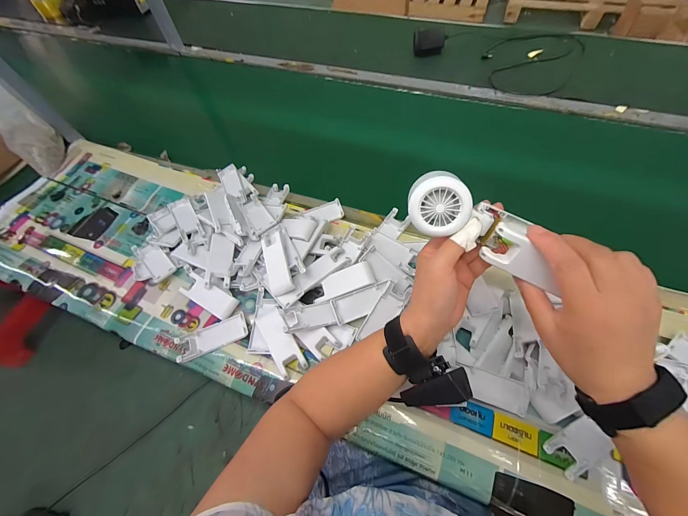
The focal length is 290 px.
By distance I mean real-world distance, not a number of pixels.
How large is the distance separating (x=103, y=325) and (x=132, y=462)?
891 millimetres

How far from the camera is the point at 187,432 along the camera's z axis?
105.9 centimetres

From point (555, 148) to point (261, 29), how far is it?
0.924 m

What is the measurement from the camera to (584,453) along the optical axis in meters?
0.338

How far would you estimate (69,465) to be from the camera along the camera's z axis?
3.833 feet

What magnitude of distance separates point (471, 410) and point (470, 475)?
0.071 m

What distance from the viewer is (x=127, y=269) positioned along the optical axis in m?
0.528

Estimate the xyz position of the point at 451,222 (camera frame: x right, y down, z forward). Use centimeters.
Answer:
(10.2, -3.4, 27.5)

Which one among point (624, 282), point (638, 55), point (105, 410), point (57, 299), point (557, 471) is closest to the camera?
point (624, 282)

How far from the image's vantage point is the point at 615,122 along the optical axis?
62.8 cm

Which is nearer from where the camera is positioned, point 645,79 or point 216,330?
point 216,330

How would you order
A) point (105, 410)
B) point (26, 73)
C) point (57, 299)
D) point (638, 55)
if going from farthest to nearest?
1. point (26, 73)
2. point (105, 410)
3. point (638, 55)
4. point (57, 299)

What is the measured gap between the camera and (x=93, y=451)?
3.929 ft

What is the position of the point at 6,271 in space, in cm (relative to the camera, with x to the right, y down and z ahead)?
(-62.5, 2.6, 54.0)

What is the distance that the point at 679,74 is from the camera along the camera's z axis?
0.695 metres

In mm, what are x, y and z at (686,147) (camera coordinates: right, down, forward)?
(717, -230, 609)

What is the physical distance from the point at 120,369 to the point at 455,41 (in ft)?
5.894

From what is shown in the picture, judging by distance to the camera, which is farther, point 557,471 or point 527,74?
point 527,74

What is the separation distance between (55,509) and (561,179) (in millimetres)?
1749

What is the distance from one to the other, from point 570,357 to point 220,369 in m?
0.417

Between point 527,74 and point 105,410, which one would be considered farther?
point 105,410

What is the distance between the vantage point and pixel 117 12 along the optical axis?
101.8 centimetres

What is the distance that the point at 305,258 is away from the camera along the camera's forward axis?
487 mm
